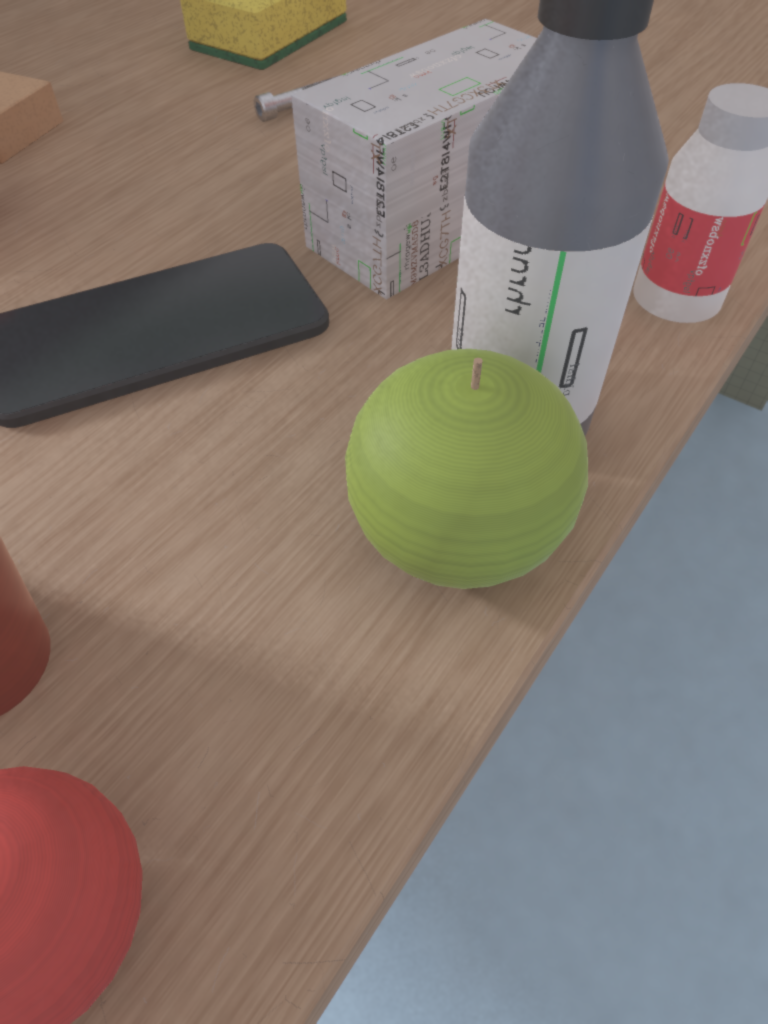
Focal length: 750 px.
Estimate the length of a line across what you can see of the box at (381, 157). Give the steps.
Physical span ~ 11.4 cm
Opposite edges: (342, 269), (422, 43)
Span in pixels = sqrt((422 - 342)**2 + (269 - 43)**2) = 240 px
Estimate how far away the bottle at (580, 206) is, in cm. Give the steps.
Physical span ~ 5.9 cm
Opposite edges: (467, 172), (649, 227)
Span in pixels = sqrt((649 - 467)**2 + (227 - 172)**2) = 190 px
Depth = focal length * physical span / span in pixels = 750 * 5.9 / 190 = 23.3 cm
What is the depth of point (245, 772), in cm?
22.8
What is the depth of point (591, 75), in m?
0.203
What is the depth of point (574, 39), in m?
0.200
